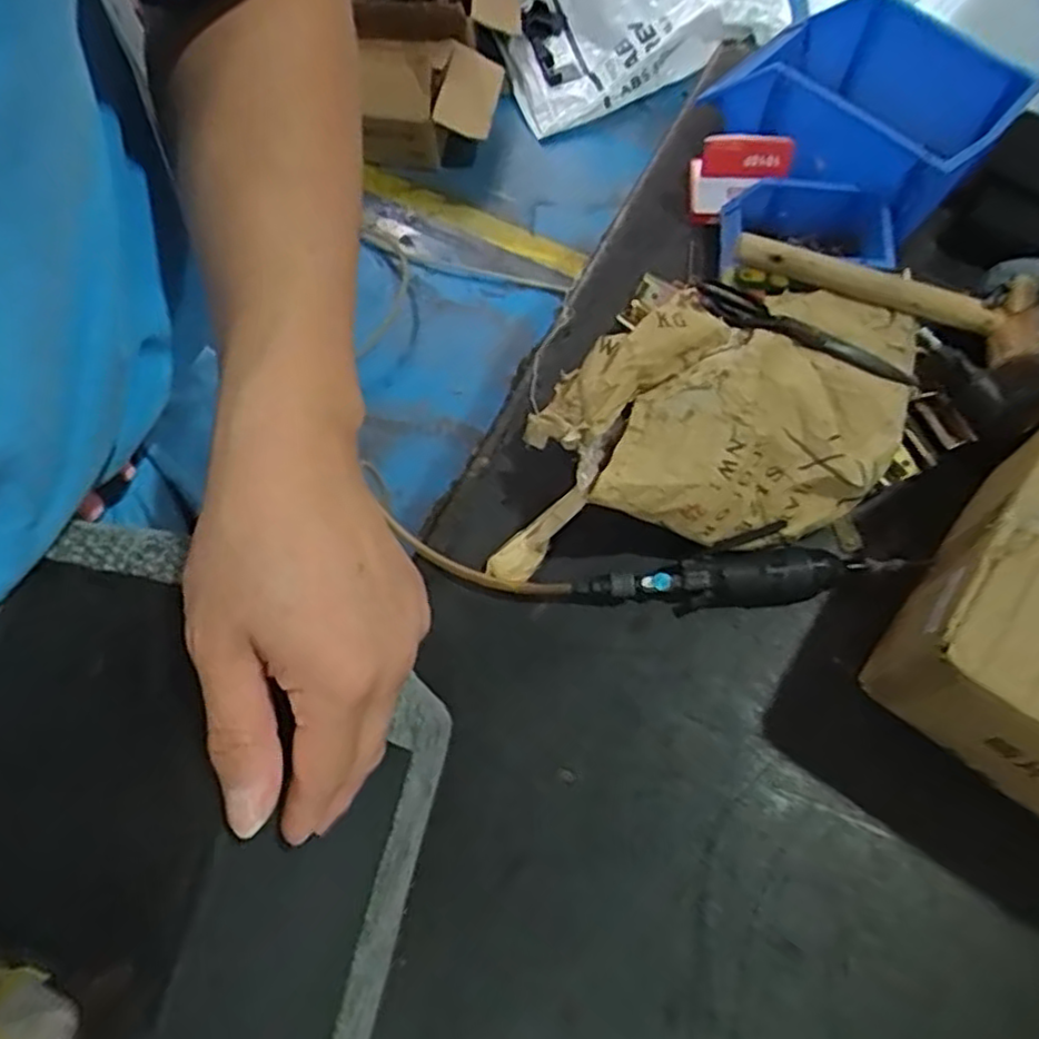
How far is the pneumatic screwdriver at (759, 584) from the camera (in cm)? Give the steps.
Edges: (568, 597), (906, 566)
Physical span across the view ~ 32.3 cm
Span in the image = sqrt((906 - 568)**2 + (597 - 566)**2) = 339 px
Focal length ~ 770 px
Distance = focal length * physical span / span in the image = 770 * 32.3 / 339 = 73.4 cm
